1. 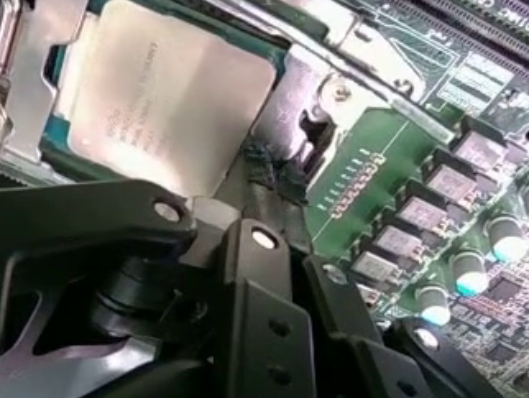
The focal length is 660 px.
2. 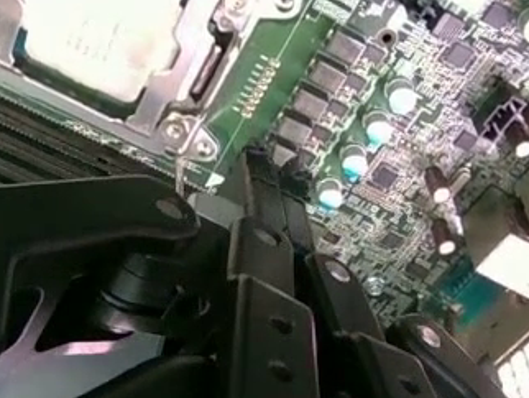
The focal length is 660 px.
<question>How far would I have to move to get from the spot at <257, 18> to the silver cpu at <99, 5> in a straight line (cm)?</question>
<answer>4.6 cm</answer>
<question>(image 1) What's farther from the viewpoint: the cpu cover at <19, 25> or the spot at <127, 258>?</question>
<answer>the cpu cover at <19, 25></answer>
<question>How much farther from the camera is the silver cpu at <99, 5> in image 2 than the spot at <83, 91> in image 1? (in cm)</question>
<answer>4.6 cm</answer>
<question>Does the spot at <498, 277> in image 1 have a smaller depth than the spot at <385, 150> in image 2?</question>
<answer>yes</answer>
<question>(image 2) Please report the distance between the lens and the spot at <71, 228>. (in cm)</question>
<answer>9.3 cm</answer>
